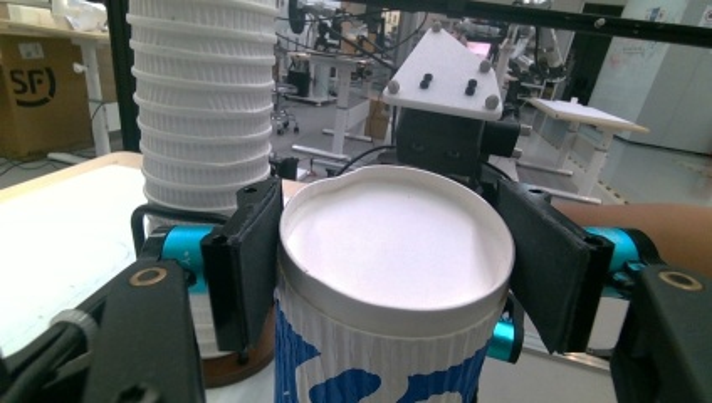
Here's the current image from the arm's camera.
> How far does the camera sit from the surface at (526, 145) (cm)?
It's 422.3cm away.
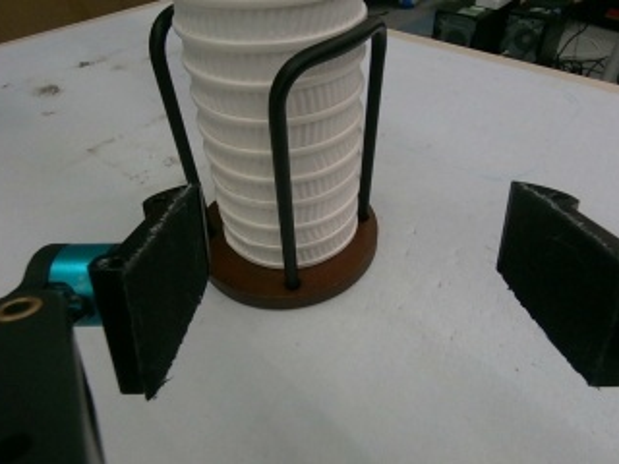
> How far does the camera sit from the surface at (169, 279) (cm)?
It's 8.7cm away.
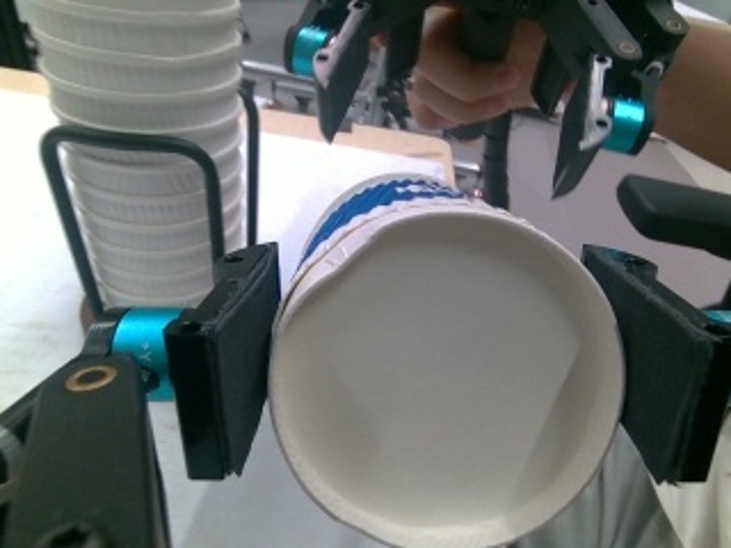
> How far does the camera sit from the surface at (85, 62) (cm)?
It's 18.1cm away.
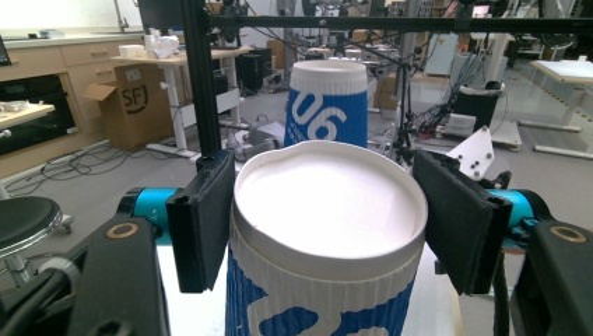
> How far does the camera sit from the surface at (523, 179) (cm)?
It's 204.6cm away.
